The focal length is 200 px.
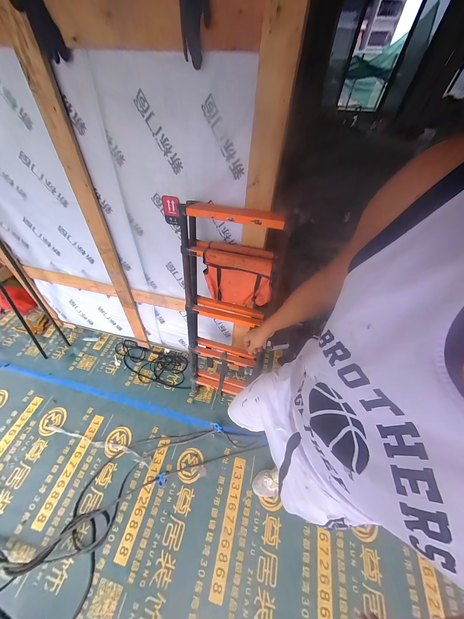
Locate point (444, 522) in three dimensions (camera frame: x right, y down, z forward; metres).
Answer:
(0.175, 0.176, 0.167)

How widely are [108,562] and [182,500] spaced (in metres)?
0.387

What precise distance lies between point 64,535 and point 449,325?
5.496ft

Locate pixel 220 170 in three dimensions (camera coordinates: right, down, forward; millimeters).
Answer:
(-43, -507, 738)

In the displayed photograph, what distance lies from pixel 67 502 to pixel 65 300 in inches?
46.59

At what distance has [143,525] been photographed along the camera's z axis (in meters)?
1.049

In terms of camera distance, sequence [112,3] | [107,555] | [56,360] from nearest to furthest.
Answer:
[112,3] → [107,555] → [56,360]

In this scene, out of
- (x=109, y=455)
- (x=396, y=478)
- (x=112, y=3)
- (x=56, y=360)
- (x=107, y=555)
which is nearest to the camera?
(x=396, y=478)

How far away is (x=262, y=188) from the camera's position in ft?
2.363

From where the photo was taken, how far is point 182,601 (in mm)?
906

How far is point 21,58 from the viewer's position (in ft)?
2.023

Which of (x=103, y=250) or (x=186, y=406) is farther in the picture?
(x=186, y=406)

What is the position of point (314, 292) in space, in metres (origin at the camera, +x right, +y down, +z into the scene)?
(0.204, -0.042, 0.498)

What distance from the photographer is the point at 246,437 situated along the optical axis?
1.263 metres

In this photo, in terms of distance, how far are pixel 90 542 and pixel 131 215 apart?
159.1 cm

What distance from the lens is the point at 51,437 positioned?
124.5cm

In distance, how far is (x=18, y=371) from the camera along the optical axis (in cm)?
144.4

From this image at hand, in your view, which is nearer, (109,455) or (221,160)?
(221,160)

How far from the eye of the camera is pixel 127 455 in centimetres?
121.3

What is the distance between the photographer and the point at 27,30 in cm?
57.2

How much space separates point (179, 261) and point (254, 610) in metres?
1.637

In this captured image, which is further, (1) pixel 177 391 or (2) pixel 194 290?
(1) pixel 177 391

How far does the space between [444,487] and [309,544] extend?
1351 millimetres
